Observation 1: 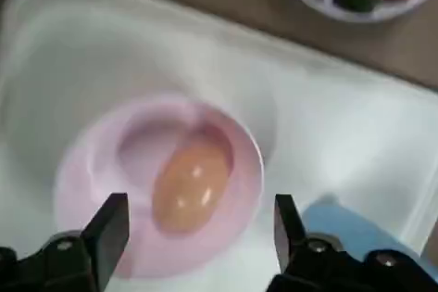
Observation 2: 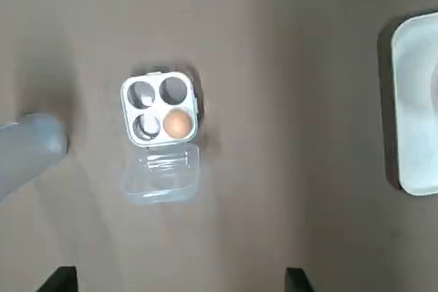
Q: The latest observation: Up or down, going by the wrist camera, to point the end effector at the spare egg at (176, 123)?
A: up
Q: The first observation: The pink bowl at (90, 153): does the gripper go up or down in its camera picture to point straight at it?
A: up
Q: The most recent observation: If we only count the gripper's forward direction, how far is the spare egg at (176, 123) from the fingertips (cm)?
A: 34.2
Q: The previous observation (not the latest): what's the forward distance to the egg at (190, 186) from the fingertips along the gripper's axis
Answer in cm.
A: 5.3
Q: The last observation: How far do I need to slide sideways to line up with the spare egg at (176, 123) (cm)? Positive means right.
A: -3.3
